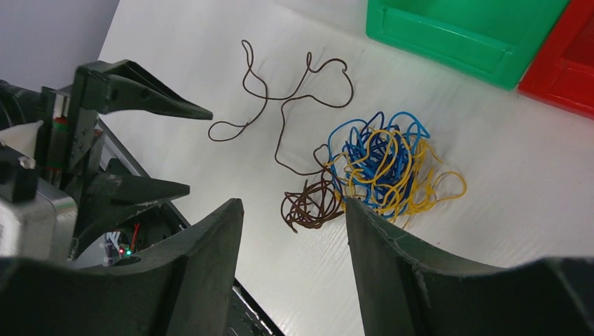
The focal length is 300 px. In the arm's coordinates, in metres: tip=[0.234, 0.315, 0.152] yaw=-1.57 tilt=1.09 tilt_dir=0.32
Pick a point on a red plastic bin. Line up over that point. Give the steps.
Red plastic bin: pixel (557, 82)
Where the gripper would land: (376, 204)
Gap right in the picture ≈ 0.125 m
Gap up in the picture ≈ 0.073 m
Picture right, in the arm's axes = (cos(yaw), sin(yaw)) = (cos(-1.57), sin(-1.57)) = (0.001, -1.000)
Picture up, in the arm's axes = (-sin(yaw), cos(yaw)) = (1.000, 0.001)
Move = gap right × picture right + gap up × picture up = 0.125 × (0.001, -1.000) + 0.073 × (1.000, 0.001) = (0.073, -0.125) m
Goal = tip + move = (0.234, 0.315) + (0.073, -0.125) = (0.307, 0.190) m
Distance to move = √(0.073² + (-0.125)²) = 0.145 m
Already lined up (within 0.02 m)? 0.145 ≥ 0.02, so no
